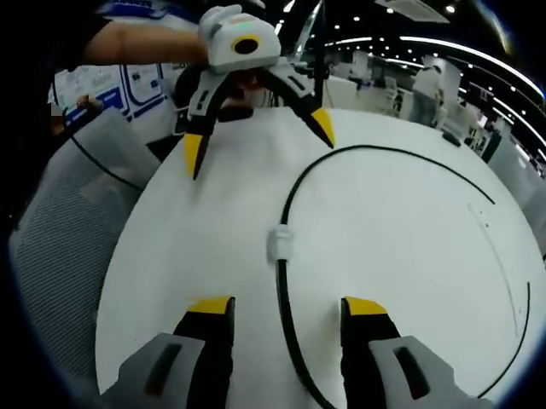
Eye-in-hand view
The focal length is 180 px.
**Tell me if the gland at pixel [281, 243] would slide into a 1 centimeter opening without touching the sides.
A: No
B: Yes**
A

